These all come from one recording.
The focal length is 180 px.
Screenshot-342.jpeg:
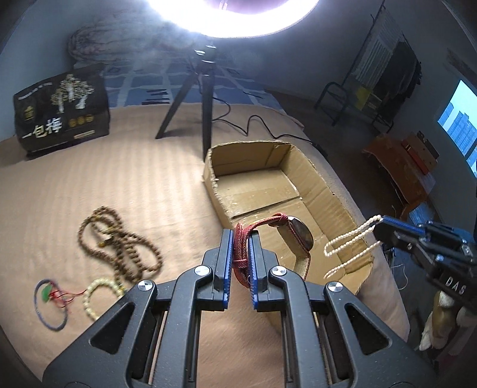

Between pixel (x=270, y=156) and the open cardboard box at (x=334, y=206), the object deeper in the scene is pixel (x=270, y=156).
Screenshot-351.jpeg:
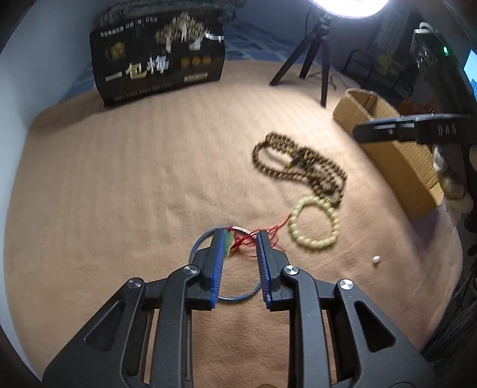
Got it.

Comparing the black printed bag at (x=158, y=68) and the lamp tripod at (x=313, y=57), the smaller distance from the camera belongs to the black printed bag.
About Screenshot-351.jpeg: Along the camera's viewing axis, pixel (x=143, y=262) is 14.1 cm out.
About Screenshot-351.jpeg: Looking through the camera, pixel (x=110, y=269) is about 12.9 cm away.
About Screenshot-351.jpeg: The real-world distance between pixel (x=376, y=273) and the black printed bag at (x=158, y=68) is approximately 43.3 cm.
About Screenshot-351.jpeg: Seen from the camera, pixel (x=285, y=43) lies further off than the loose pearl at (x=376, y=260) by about 54.0 cm.
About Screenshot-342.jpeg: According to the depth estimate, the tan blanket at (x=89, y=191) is 21.6 cm from the camera.
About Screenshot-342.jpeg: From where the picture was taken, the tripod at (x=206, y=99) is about 26.9 cm away.
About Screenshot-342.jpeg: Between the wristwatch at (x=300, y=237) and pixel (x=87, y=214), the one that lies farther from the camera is pixel (x=87, y=214).
